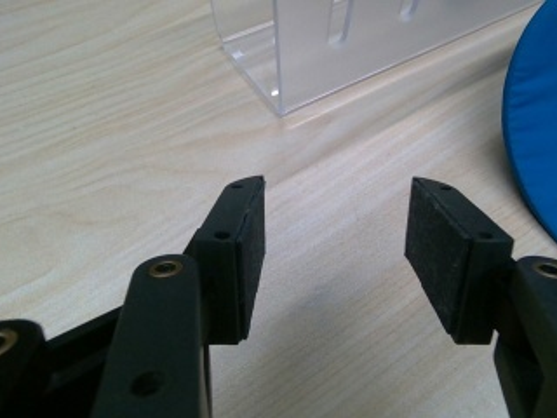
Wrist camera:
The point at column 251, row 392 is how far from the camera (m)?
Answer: Approx. 0.11 m.
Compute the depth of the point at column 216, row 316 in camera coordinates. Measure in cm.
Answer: Approx. 8 cm.
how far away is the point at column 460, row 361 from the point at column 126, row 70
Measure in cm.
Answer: Approx. 20 cm.
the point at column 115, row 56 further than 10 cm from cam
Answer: Yes.
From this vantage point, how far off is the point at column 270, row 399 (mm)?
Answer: Approx. 112 mm.
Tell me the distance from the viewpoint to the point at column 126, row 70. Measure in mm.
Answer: Approx. 198 mm.
